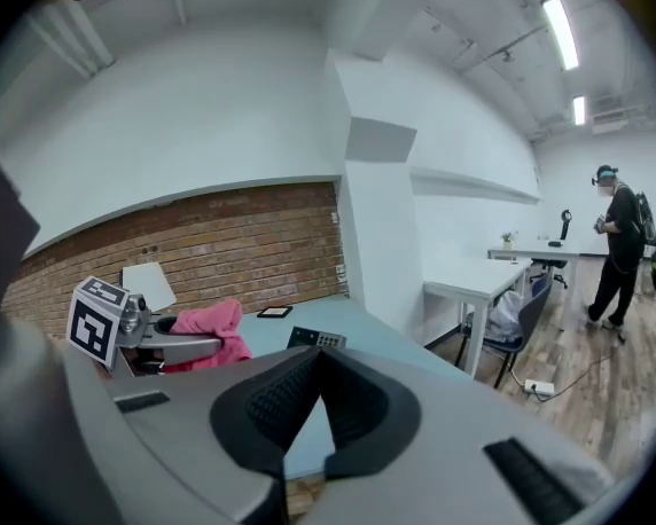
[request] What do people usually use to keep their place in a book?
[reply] A bookmark
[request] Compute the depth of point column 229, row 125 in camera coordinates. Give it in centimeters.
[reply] 62.9 cm
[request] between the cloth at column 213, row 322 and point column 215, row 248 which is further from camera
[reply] Point column 215, row 248
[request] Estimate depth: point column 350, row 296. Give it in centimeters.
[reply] 102.3 cm
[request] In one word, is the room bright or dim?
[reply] Bright
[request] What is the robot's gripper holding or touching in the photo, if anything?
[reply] The gripper at the left is touching a pink cloth and seems to be holding it.
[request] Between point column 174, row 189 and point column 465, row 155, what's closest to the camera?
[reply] Point column 174, row 189
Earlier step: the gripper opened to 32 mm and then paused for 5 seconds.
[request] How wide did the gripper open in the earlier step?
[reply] The gripper opened to 32 mm.
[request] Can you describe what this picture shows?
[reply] A wide-angle view of a white room with a brick wall section, where a robot gripper with a black-and-white marker is at a pink cloth over a pale table, while a person in dark clothes stands near desks on the right.
